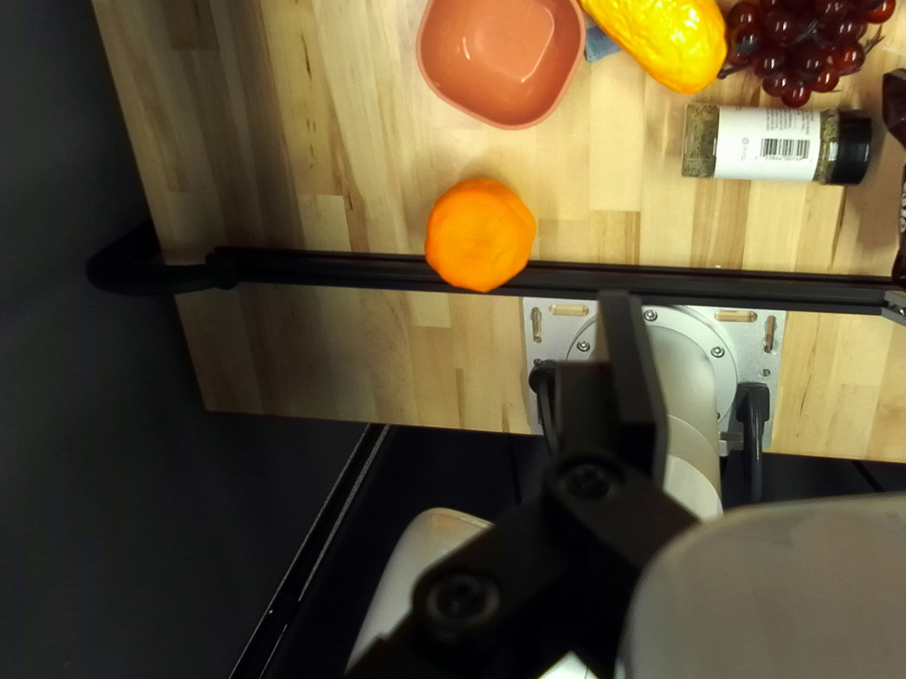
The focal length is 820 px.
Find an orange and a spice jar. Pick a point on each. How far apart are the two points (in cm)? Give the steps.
Orange: at (482, 221), depth ≈ 51.6 cm
Spice jar: at (748, 144), depth ≈ 47.4 cm
Offset across the image ≈ 16.2 cm
Depth offset = 51.6 - 47.4 = 4.2 cm
Distance = sqrt(offset across the image^2 + depth offset^2) = sqrt(16.2^2 + 4.2^2) = 16.7 cm
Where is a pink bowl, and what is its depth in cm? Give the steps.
Location: (502, 34)
Edge pixels: (427, 4), (571, 76)
Size in pixels = sqrt((571 - 427)^2 + (76 - 4)^2) = 161 px
Real size ≈ 9.5 cm
Depth = focal length * real size / size in pixels = 820 * 9.5 / 161 = 48.4 cm
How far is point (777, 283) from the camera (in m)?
0.55
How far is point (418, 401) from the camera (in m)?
0.67
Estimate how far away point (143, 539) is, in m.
0.67
